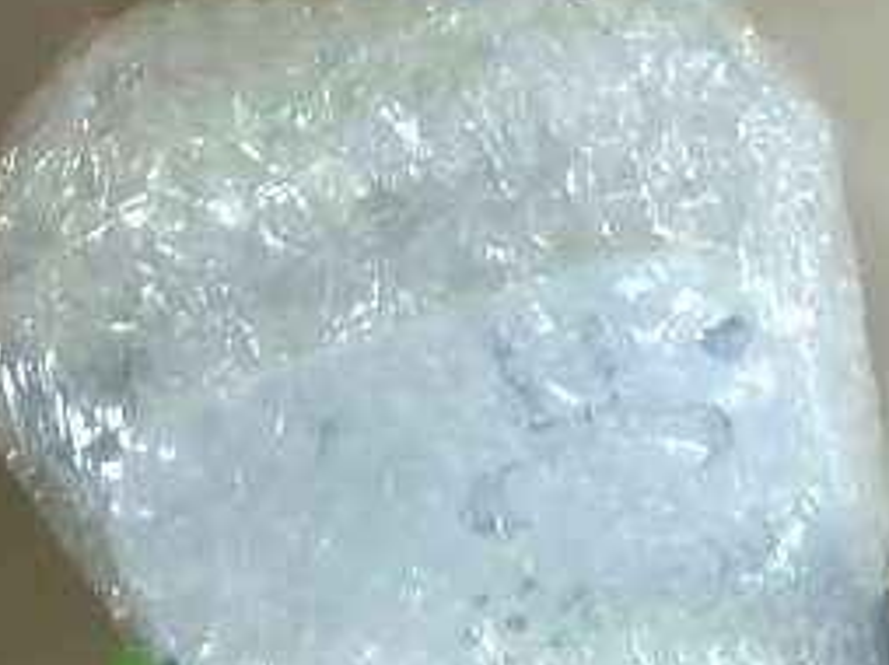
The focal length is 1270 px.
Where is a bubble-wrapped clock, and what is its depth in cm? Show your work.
Position in the image: (477, 481)
Edges: (96, 584), (877, 435)
Size in pixels = sqrt((877 - 96)^2 + (584 - 435)^2) = 795 px
Actual size: about 7.8 cm
Depth = focal length * actual size / size in pixels = 1270 * 7.8 / 795 = 12.5 cm
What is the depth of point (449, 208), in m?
0.104
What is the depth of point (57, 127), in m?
0.111
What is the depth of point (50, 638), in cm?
18.1
